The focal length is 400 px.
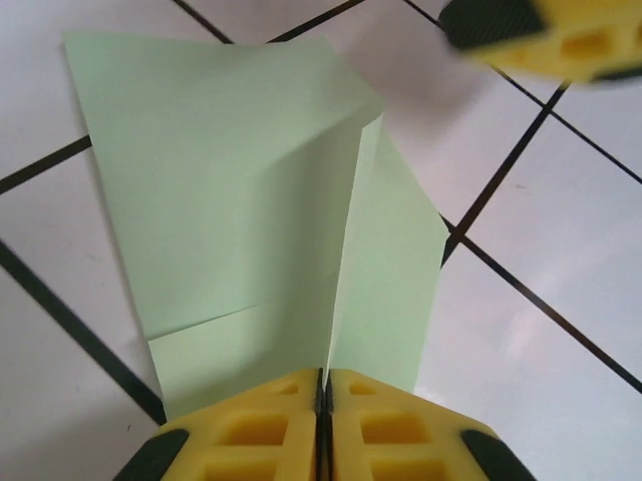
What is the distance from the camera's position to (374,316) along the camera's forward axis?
11.4cm

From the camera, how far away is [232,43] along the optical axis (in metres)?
0.15

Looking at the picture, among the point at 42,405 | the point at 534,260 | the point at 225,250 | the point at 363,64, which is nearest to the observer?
the point at 42,405

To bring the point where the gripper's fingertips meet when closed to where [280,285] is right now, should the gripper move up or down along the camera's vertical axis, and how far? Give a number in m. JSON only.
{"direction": "up", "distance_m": 0.022}

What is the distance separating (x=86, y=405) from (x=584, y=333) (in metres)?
0.15

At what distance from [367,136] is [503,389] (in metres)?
0.09

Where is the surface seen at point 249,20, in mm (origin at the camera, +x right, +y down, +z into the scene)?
(-28, -89, 157)

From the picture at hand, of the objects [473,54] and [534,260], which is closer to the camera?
[473,54]

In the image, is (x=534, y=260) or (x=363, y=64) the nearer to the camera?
(x=534, y=260)

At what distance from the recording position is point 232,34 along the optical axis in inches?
5.94

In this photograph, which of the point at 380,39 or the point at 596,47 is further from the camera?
the point at 380,39

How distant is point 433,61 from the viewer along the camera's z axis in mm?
179

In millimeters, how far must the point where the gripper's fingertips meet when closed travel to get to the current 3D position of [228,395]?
23

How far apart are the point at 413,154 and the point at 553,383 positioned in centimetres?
8.9

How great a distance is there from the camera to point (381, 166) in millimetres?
141

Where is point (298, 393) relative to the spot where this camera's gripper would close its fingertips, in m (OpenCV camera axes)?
(-0.005, -0.005, -0.016)

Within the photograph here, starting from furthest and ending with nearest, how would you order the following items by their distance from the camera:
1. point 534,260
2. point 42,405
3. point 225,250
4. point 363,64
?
point 363,64
point 534,260
point 225,250
point 42,405

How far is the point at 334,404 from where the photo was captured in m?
0.07

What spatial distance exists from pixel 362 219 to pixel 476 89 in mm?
99

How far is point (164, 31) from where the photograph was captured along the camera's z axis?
0.14m

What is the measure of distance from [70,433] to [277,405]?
0.05m

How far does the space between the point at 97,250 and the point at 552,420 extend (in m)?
0.13

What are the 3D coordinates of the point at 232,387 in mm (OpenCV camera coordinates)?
(-21, 35, 95)

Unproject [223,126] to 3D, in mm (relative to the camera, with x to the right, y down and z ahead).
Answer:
(-31, -38, 130)

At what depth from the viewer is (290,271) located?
11.3 centimetres

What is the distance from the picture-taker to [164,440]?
0.204 feet

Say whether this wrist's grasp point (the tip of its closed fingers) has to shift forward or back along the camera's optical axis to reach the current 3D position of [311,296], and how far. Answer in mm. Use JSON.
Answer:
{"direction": "forward", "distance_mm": 18}
